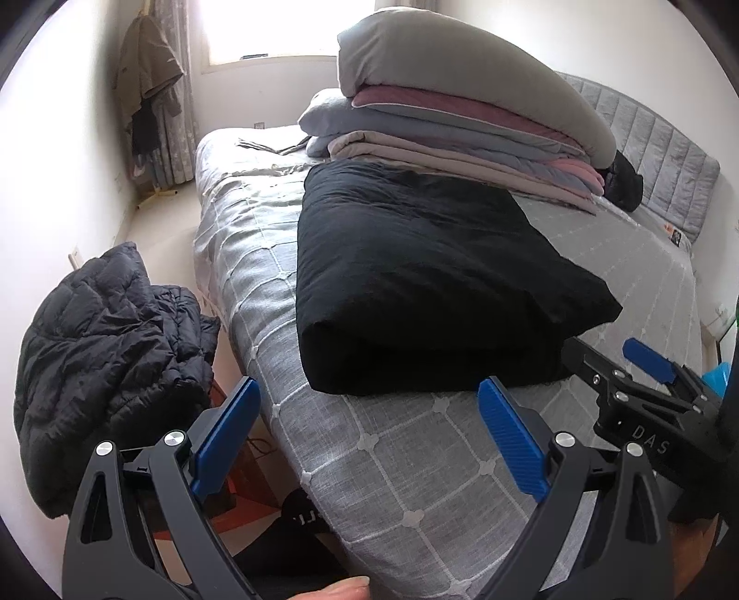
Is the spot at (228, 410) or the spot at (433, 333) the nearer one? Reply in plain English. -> The spot at (228, 410).
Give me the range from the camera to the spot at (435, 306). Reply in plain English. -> Around 6.8 inches.
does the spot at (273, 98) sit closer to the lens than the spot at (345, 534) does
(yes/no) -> no
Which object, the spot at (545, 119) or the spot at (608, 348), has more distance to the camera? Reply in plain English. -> It would be the spot at (545, 119).
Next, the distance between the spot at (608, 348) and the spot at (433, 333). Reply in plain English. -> About 12.6 inches.
